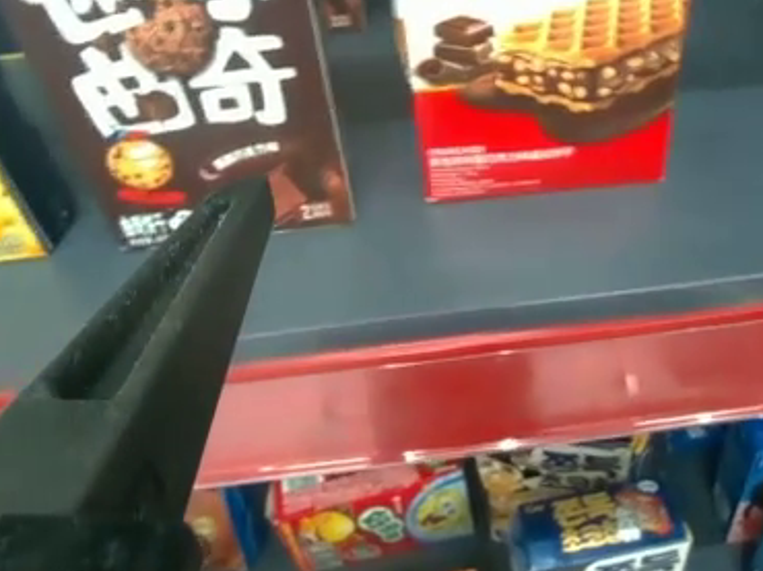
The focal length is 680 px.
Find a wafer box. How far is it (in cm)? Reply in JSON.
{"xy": [543, 17], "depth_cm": 22.9}
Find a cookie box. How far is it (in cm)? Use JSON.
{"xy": [161, 38], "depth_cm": 20.8}
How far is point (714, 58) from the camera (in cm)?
36.2
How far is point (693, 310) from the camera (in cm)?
22.7
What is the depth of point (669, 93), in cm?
25.3
